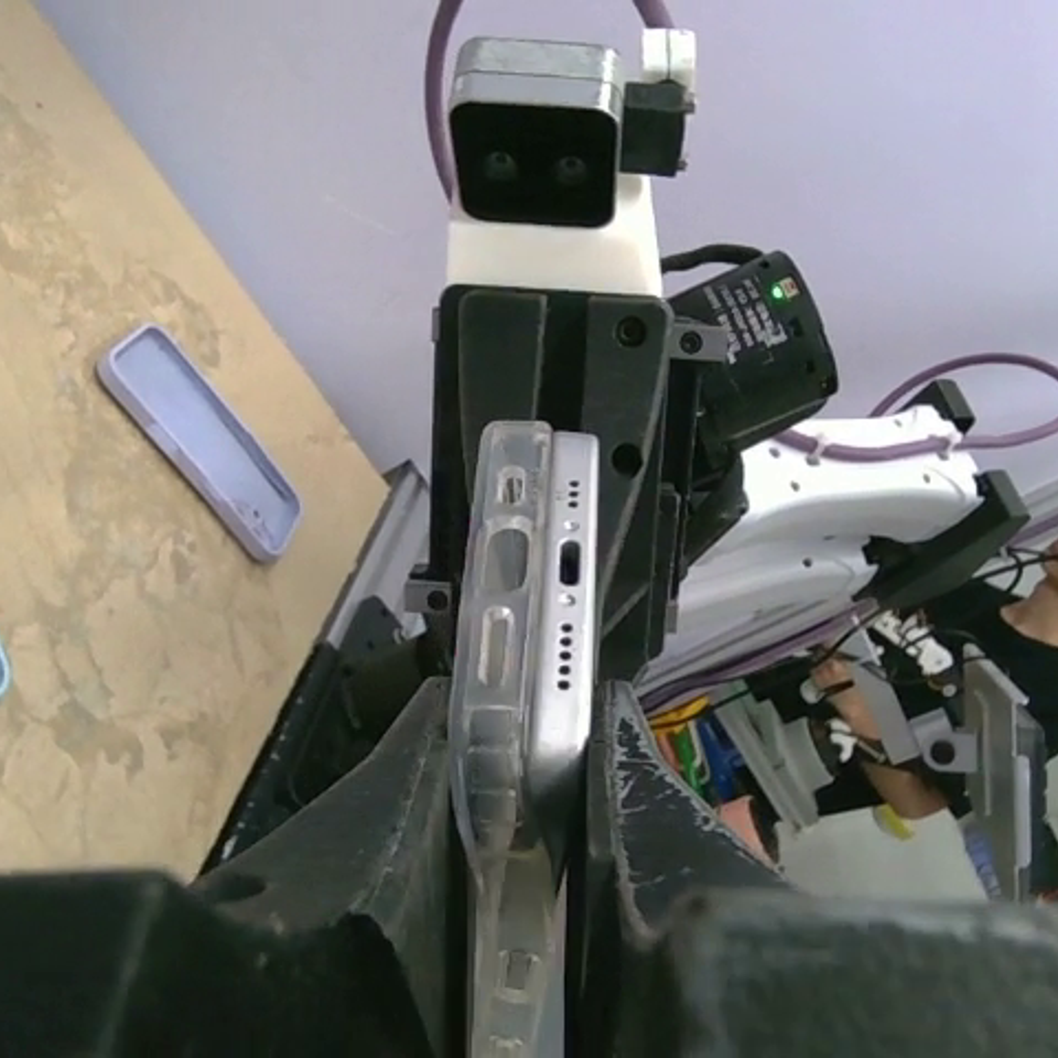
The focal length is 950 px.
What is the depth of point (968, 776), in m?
0.921
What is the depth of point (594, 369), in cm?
23.4
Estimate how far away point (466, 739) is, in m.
0.107
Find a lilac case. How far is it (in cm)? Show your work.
Pixel: (157, 384)
Opposite edges: (121, 341), (288, 544)
Span in the image = sqrt((288 - 121)^2 + (544 - 341)^2) = 263 px
Physical span ≈ 15.4 cm
Depth = focal length * physical span / span in the image = 950 * 15.4 / 263 = 55.6 cm
